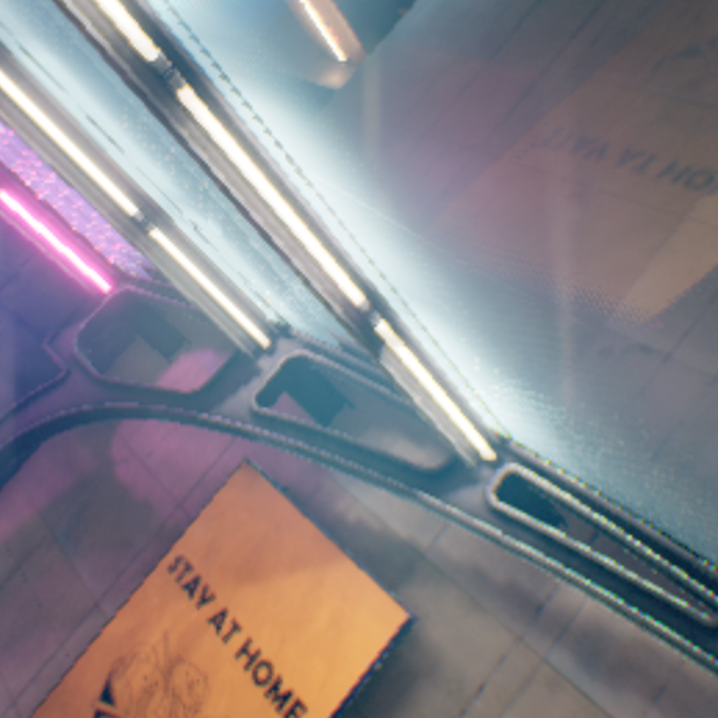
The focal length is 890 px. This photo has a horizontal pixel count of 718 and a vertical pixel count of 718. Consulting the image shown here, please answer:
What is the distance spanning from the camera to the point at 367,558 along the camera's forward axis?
383 inches

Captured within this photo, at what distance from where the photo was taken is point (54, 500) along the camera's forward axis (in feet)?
40.4

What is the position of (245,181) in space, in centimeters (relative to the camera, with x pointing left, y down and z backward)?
(69, -106, -508)

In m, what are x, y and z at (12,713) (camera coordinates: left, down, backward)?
(4.21, 4.16, -10.77)

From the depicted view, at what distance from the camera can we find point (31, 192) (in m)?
11.0

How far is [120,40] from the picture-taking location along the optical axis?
4192mm

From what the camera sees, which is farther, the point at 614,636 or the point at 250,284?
the point at 250,284

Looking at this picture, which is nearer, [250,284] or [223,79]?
[250,284]

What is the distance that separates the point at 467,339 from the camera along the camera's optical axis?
10.6 meters

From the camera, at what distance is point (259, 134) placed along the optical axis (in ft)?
79.0

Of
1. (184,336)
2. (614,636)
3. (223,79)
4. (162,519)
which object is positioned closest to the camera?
(614,636)

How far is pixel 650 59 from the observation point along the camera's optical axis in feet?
37.5

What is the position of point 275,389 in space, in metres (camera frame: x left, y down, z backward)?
(0.95, 0.27, -9.52)

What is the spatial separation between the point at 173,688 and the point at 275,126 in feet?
57.9

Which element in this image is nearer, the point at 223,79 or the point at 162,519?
the point at 162,519

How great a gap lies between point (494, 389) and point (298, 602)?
122 inches

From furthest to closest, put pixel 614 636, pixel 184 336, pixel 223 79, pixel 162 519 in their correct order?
pixel 223 79, pixel 184 336, pixel 162 519, pixel 614 636

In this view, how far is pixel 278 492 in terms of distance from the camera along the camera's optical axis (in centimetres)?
955

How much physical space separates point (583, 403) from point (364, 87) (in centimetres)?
675

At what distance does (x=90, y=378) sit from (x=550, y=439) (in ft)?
17.7

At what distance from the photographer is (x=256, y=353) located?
9.77 metres

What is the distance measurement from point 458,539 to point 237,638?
2.37 meters

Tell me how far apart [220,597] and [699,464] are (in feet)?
15.3
